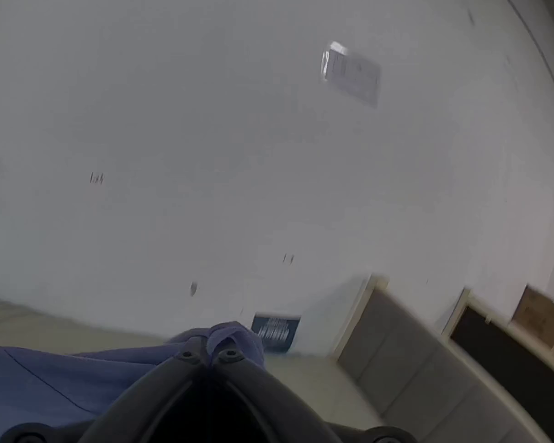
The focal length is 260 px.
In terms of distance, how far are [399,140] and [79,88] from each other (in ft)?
3.349

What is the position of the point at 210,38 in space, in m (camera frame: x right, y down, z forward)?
(-0.153, -0.509, 0.588)

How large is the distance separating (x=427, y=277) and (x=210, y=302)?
3.123 ft

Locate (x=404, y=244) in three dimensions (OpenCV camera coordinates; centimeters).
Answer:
(50.9, 8.5, 96.7)

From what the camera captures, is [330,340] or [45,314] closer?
[45,314]

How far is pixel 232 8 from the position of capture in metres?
0.582

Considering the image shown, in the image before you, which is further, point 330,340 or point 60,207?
point 330,340

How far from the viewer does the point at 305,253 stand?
0.831 m

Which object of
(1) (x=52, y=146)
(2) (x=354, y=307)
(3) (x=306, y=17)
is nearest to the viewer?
(1) (x=52, y=146)

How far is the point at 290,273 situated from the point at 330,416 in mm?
455

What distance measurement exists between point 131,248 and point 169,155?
290 mm

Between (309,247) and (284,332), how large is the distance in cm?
32.5

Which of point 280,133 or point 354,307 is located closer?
point 280,133

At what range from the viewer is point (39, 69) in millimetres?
438

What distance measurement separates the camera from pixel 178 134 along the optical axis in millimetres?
627

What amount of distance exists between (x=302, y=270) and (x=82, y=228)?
699 mm

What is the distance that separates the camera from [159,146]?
2.033 ft

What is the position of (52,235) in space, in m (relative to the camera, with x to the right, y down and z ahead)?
(-0.651, 0.036, 0.563)

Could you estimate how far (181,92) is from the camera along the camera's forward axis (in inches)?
23.72

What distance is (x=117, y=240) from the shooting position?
63.6cm

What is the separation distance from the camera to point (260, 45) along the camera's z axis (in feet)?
2.085

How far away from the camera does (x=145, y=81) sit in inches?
22.18

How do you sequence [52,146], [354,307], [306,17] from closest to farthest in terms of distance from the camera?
[52,146] → [306,17] → [354,307]
